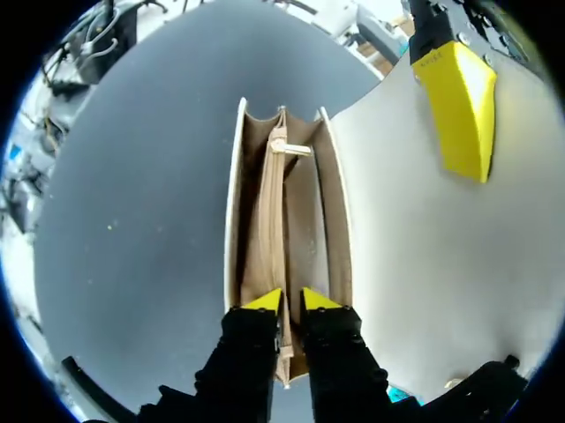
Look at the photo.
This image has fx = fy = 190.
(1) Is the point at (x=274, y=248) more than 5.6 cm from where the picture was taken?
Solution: yes
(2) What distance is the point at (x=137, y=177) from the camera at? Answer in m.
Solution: roughly 0.151 m
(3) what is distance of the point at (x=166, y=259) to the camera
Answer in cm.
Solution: roughly 16.7 cm
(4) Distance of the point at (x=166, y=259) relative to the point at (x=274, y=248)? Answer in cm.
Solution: roughly 14.3 cm
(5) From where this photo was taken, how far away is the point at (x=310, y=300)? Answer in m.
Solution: roughly 0.089 m
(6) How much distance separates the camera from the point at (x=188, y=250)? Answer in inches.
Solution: roughly 7.1 in
